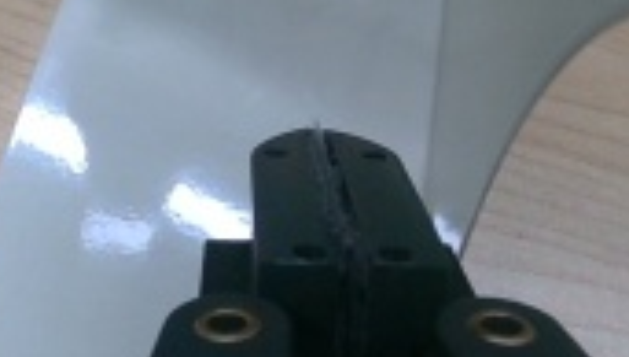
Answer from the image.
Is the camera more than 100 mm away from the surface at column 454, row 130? Yes.
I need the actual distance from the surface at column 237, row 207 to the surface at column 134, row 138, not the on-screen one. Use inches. Approximately 1.1 in.
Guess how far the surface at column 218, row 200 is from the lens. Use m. Approximately 0.158 m.
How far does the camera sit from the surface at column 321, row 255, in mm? Approximately 84 mm.
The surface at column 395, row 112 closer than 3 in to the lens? No.
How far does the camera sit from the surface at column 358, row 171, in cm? Approximately 10.5 cm.
